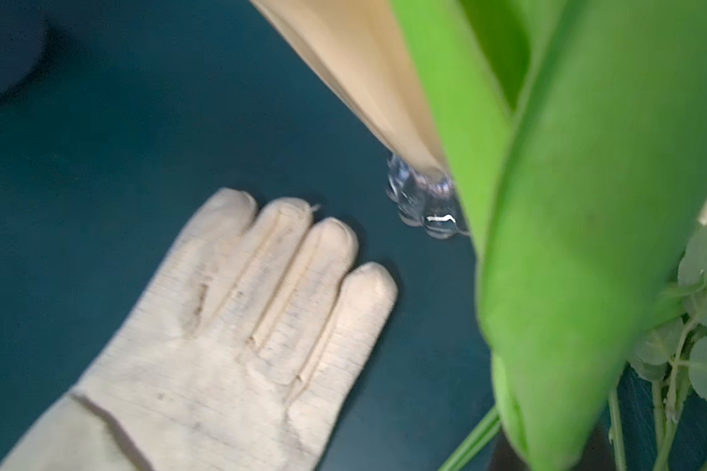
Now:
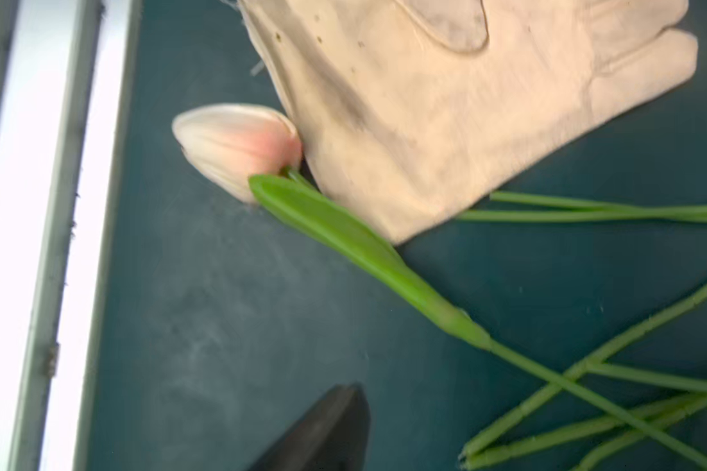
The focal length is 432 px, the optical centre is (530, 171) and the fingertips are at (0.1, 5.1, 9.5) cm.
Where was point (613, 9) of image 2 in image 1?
[277, 318]
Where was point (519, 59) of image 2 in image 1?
[200, 467]
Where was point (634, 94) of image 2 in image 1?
[341, 382]
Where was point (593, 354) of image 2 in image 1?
out of view
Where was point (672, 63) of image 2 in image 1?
[364, 311]
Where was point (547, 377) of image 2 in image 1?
out of view
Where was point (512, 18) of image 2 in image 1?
[174, 429]
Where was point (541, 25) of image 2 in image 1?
[210, 404]
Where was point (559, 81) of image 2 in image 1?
[253, 450]
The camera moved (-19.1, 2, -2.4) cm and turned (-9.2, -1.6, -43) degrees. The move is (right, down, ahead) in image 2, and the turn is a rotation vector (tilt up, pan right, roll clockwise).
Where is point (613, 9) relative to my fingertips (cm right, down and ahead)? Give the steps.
Same point in image 1: (277, 318)
Lens distortion: small
Corrected for the turn = (277, 318) rotated by (9.2, 1.6, 43) degrees = (286, 49)
Parallax in x = 286 - 613 = -327 px
Pixels from centre = 286 - 530 = -244 px
Depth = (focal length * move right - pixels from centre * move ahead) / parallax = (432 * (-19.1) - (-244) * (-2.4)) / (-327) = (-8251.2 - 585.6) / (-327) = -8836.8 / (-327) = 27.0 cm
Right of the camera: about 5.2 cm
Down from the camera: about -9.4 cm
From the fingertips = (right, down, depth) - fingertips = (5.2, -9.4, 27.0) - (0.1, 5.1, 9.5) = (5.1, -14.5, 17.5) cm
If I closed now, would that point be between the fingertips? no
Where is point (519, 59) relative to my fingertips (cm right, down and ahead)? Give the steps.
Same point in image 1: (200, 467)
Lens distortion: small
Corrected for the turn = (200, 467) rotated by (9.2, 1.6, 43) degrees = (150, 105)
Parallax in x = 150 - 519 = -369 px
Pixels from centre = 150 - 530 = -380 px
Depth = (focal length * move right - pixels from centre * move ahead) / parallax = (432 * (-19.1) - (-380) * (-2.4)) / (-369) = (-8251.2 - 912) / (-369) = -9163.2 / (-369) = 24.8 cm
Right of the camera: about -0.6 cm
Down from the camera: about -6.0 cm
From the fingertips = (right, down, depth) - fingertips = (-0.6, -6.0, 24.8) - (0.1, 5.1, 9.5) = (-0.7, -11.1, 15.3) cm
If I closed now, would that point be between the fingertips? no
